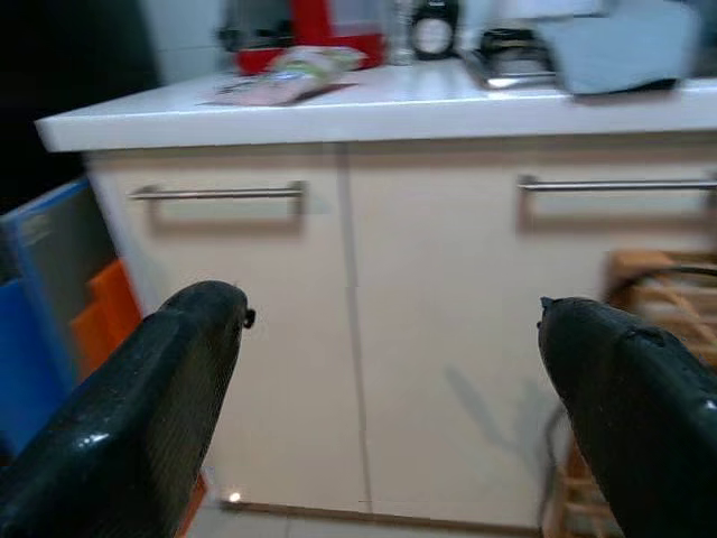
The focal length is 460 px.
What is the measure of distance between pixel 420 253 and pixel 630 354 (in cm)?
45.7

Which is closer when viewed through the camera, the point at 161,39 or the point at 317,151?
the point at 317,151

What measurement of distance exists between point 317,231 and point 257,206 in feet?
0.249

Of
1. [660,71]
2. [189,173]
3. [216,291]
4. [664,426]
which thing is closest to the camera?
[664,426]

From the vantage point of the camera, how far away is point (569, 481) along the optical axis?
62.1cm

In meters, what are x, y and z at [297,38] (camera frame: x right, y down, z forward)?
(-0.102, -0.405, 0.804)

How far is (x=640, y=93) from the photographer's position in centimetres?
40.5

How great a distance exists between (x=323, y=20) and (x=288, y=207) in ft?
1.461

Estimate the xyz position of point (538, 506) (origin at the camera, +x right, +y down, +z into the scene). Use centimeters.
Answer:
(30.6, 40.2, 73.1)

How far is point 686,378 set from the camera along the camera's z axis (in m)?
0.064

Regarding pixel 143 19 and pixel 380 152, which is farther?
pixel 143 19

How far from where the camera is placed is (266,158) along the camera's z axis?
496 mm

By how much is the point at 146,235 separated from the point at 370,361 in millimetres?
337

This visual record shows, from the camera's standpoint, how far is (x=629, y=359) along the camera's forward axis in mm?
71

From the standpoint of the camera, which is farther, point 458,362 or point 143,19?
point 143,19

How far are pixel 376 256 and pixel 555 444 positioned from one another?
402 mm

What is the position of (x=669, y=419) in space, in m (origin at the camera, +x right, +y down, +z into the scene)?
(0.044, 0.022, 0.062)

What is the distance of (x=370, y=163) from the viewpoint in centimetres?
48.4

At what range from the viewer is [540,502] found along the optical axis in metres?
0.725

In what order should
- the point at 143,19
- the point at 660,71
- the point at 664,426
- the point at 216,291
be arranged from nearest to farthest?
the point at 664,426 → the point at 216,291 → the point at 660,71 → the point at 143,19

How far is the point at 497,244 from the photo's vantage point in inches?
19.90

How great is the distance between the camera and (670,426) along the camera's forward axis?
6.2 cm

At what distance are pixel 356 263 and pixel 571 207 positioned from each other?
247 millimetres
